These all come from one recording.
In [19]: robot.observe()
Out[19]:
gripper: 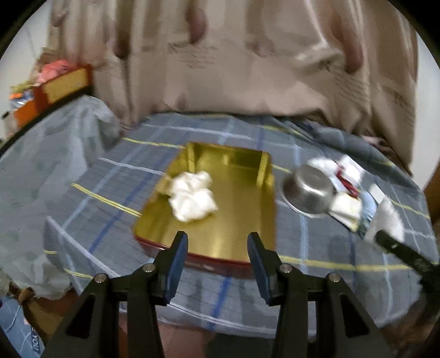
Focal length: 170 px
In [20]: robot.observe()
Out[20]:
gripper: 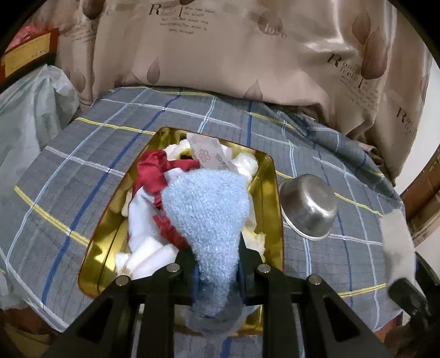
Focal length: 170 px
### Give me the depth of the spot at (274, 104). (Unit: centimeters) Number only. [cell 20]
42

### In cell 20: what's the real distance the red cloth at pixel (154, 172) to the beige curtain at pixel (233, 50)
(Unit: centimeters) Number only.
36

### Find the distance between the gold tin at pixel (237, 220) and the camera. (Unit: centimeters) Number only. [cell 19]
27

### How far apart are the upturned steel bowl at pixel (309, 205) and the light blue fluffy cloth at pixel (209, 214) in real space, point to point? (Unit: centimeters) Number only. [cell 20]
19

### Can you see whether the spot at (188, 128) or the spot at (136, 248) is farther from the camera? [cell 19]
spot at (188, 128)

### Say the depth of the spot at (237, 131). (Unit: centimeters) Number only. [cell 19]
49

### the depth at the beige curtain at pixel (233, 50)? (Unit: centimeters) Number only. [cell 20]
30

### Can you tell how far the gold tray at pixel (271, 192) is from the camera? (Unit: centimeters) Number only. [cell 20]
21

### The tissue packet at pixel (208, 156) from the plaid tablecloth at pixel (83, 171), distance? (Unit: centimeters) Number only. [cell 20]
20

